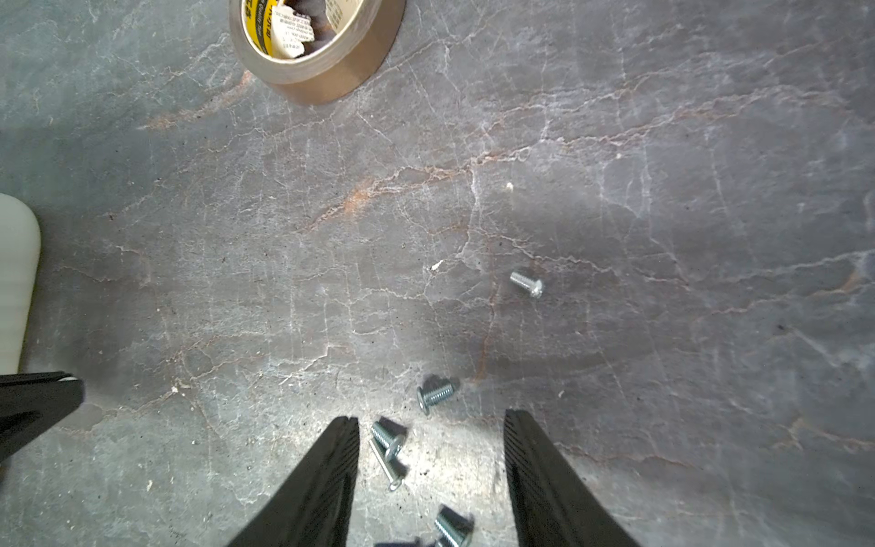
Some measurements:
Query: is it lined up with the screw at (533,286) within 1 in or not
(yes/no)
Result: no
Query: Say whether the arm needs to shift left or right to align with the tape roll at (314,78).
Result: left
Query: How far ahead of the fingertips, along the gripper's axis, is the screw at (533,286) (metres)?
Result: 0.049 m
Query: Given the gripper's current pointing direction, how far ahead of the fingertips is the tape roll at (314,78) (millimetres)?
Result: 117 mm
